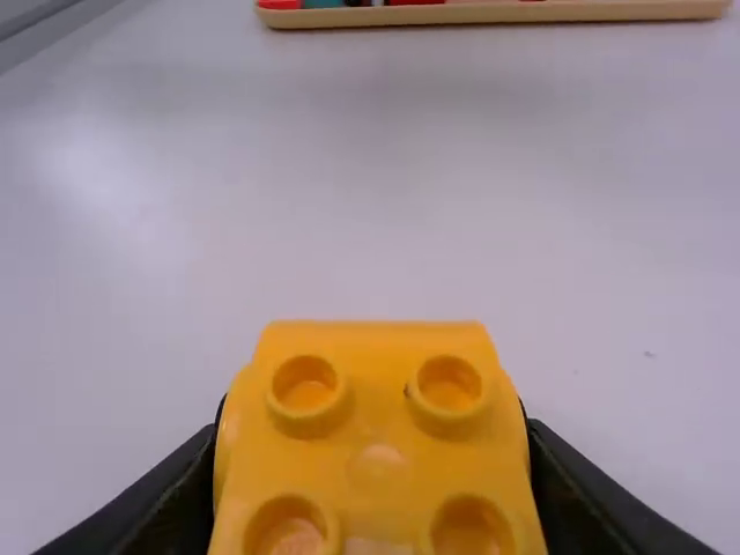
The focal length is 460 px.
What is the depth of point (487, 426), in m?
0.076
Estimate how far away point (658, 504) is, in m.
0.100
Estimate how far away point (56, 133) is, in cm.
24.9
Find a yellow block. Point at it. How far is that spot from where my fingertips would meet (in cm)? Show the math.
Where the fingertips would meet: pixel (374, 449), depth ≈ 9.5 cm
Yellow block: pixel (374, 436), depth ≈ 7.2 cm
Ahead = object depth - fingertip depth = 7.2 - 9.5 = -2.3 cm
Right of the fingertips ≈ 0.0 cm
Down from the fingertips ≈ -1.0 cm
Total distance = sqrt(ahead^2 + right^2 + down^2) = sqrt((-2.3)^2 + 0.0^2 + (-1.0)^2) = 2.5 cm
